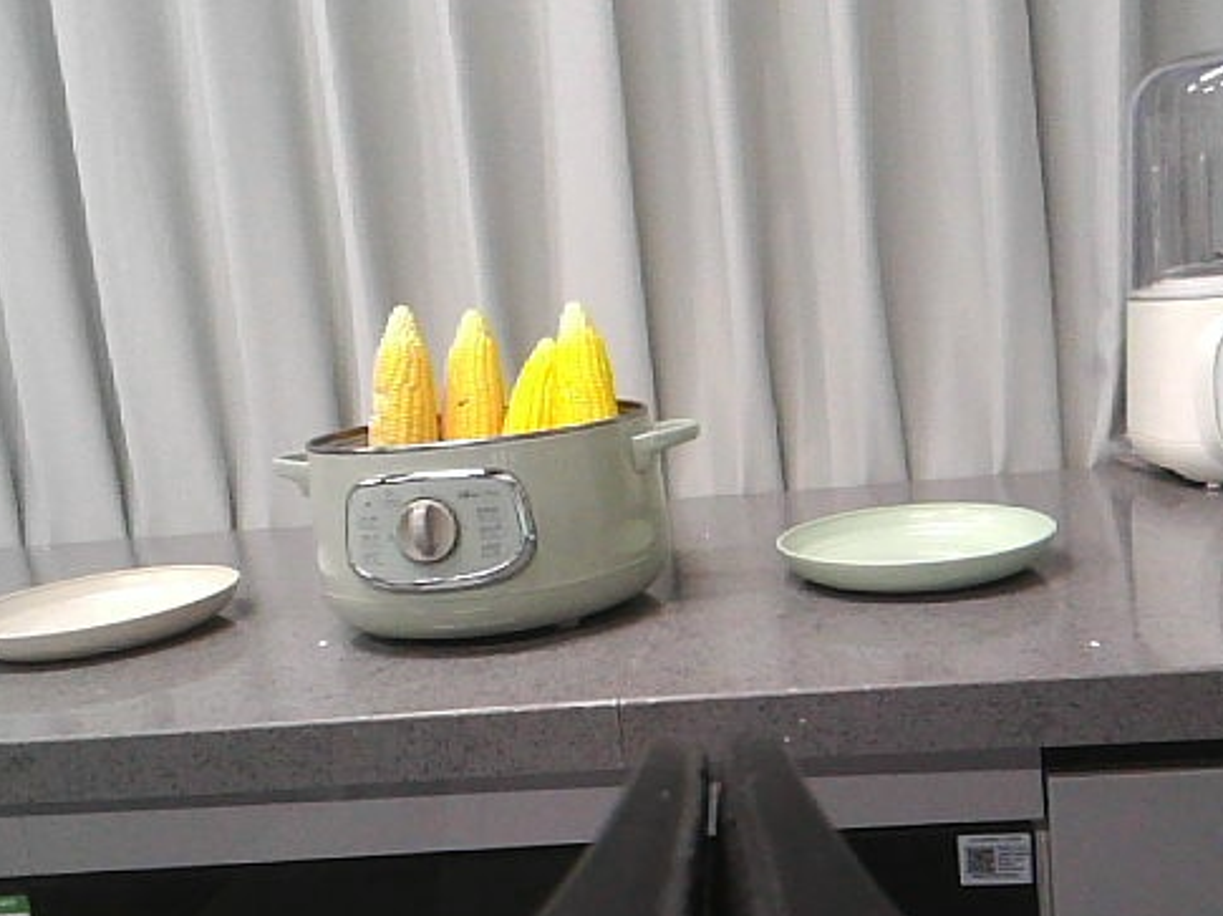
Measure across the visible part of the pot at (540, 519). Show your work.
True size ≈ 23.0 cm
Edge pixels: (318, 541), (664, 508)
Apparent size = sqrt((664 - 318)^2 + (541 - 508)^2) = 348 px
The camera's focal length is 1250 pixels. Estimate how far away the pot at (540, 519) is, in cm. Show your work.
Distance from the camera = focal length * true size / apparent size = 1250 * 23.0 / 348 = 82.6 cm
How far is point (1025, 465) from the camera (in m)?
1.272
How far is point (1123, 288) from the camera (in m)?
1.216
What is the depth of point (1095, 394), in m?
1.255
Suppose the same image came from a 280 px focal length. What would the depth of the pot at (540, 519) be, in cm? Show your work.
Distance from the camera = focal length * true size / apparent size = 280 * 23.0 / 348 = 18.5 cm
